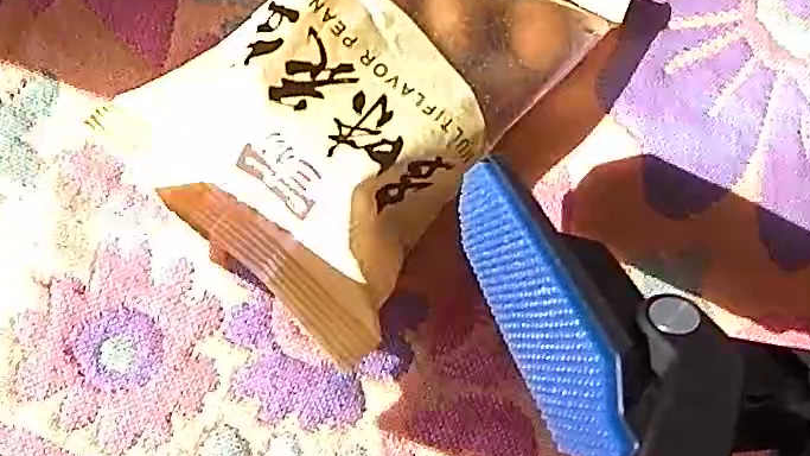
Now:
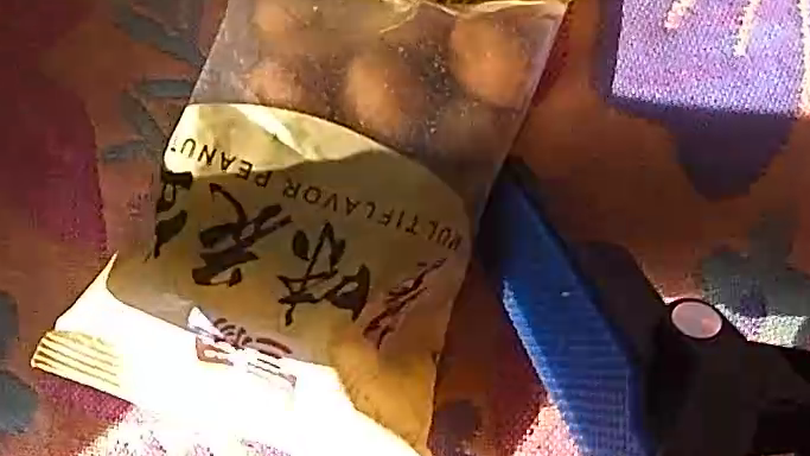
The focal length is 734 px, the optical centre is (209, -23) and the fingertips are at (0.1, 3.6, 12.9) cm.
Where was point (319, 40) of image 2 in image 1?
out of view
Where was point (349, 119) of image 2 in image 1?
[426, 27]
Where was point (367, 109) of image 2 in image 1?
[441, 26]
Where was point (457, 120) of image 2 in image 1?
[502, 67]
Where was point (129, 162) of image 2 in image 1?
[209, 3]
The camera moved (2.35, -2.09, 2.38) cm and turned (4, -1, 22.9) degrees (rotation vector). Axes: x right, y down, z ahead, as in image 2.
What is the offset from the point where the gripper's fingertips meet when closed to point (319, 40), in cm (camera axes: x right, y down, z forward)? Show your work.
Same point in image 1: out of view, so can't triangulate
Depth ~ 11.9 cm
Right of the camera = (x - centre x) * depth / focal length = (319 - 209) * 11.9 / 734 = 1.8 cm
Down from the camera = (y - centre y) * depth / focal length = (40 - (-23)) * 11.9 / 734 = 1.0 cm
Offset = (right, down, depth) - fingertips = (1.8, 1.0, 11.9) - (0.1, 3.6, 12.9) = (1.7, -2.6, -1.0) cm
Between the fingers? no
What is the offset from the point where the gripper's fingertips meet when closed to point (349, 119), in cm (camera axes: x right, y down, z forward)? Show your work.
Same point in image 1: (426, 27)
Lens distortion: small
Without the rotation = (426, 27) rotated by (-4, 1, -22.9) degrees = (453, -14)
Shift in y = -14 - 119 = -133 px
Pixels from centre = -14 - (-23) = 9 px
Depth = (focal length * move down - pixels from centre * move ahead) / shift = (734 * (-2.09) - 9 * 2.38) / (-133) = (-1534.06 - 21.42) / (-133) = -1555.48 / (-133) = 11.7 cm
Right of the camera = (x - centre x) * depth / focal length = (349 - 209) * 11.7 / 734 = 2.2 cm
Down from the camera = (y - centre y) * depth / focal length = (119 - (-23)) * 11.7 / 734 = 2.3 cm
Offset = (right, down, depth) - fingertips = (2.2, 2.3, 11.7) - (0.1, 3.6, 12.9) = (2.1, -1.3, -1.2) cm
Between the fingers? maybe
